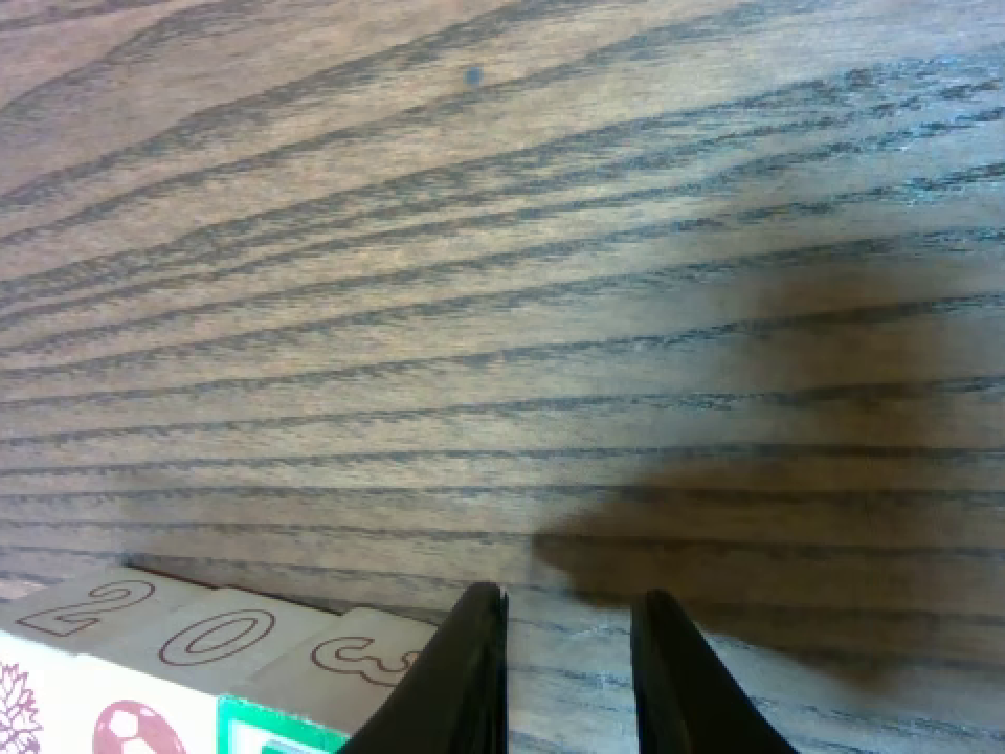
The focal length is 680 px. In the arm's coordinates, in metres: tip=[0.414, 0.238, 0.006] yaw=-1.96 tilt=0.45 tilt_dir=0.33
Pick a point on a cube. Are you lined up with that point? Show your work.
Cube: pixel (17, 646)
Where the gripper would land: (613, 589)
Gap right in the picture ≈ -0.094 m
Gap up in the picture ≈ -0.011 m
Picture right, in the arm's axes = (cos(yaw), sin(yaw)) = (cos(-1.96), sin(-1.96)) = (-0.379, -0.925)
Picture up, in the arm's axes = (-sin(yaw), cos(yaw)) = (0.925, -0.379)
Move = gap right × picture right + gap up × picture up = -0.094 × (-0.379, -0.925) + (-0.011) × (0.925, -0.379) = (0.025, 0.091) m
Target = tip + move = (0.414, 0.238) + (0.025, 0.091) = (0.439, 0.329) m
Distance to move = √(0.025² + 0.091²) = 0.094 m
Lined up (within 0.02 m)? 0.094 ≥ 0.02, so no
